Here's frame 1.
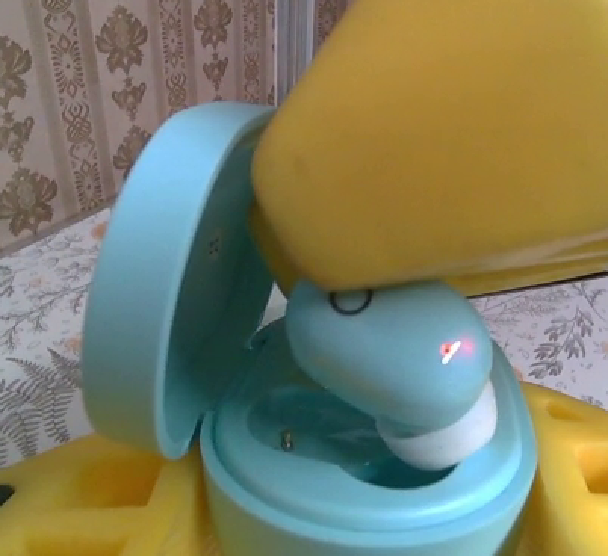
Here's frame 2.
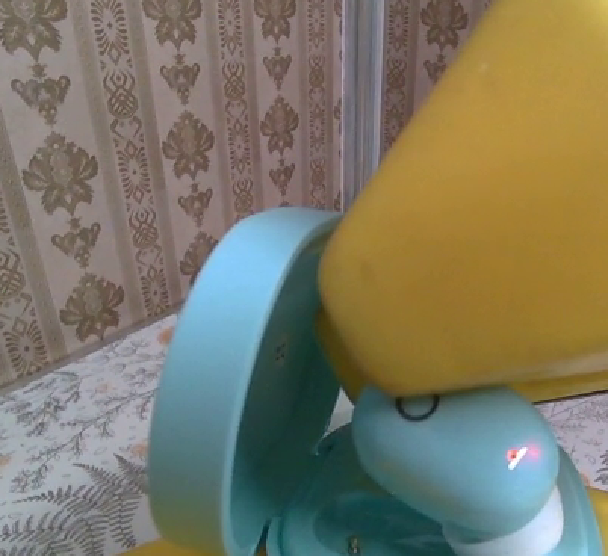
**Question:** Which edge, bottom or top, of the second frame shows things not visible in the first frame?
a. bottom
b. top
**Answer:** b.

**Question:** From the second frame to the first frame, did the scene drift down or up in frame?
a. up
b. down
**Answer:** a.

